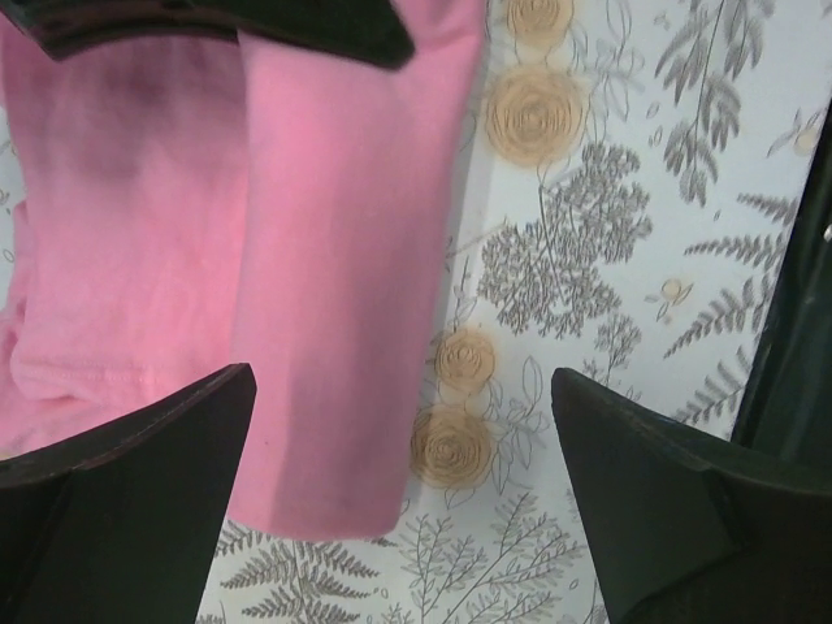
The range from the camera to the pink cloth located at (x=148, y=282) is 231 mm.
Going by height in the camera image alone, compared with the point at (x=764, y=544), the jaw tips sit higher.
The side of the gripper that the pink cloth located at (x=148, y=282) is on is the left.
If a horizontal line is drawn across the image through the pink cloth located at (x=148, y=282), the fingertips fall below it.
